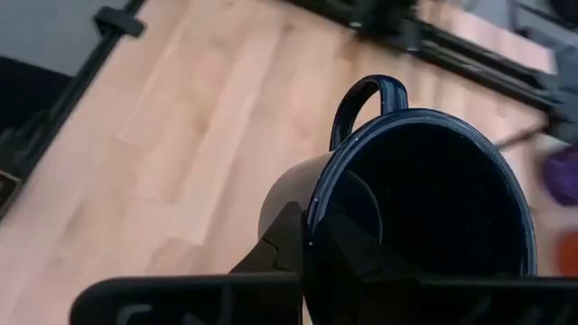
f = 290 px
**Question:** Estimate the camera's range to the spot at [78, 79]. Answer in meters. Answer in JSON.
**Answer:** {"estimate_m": 0.354}

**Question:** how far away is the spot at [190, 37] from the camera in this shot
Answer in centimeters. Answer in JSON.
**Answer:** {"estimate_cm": 41.5}

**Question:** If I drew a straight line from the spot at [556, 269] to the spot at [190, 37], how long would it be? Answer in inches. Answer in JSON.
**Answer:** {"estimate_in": 19.3}

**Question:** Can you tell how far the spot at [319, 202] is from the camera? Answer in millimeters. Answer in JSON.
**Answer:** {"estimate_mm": 92}

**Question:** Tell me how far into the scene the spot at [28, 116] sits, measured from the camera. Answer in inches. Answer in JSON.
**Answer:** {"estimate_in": 12.7}

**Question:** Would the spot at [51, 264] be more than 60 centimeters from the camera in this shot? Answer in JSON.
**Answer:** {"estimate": false}

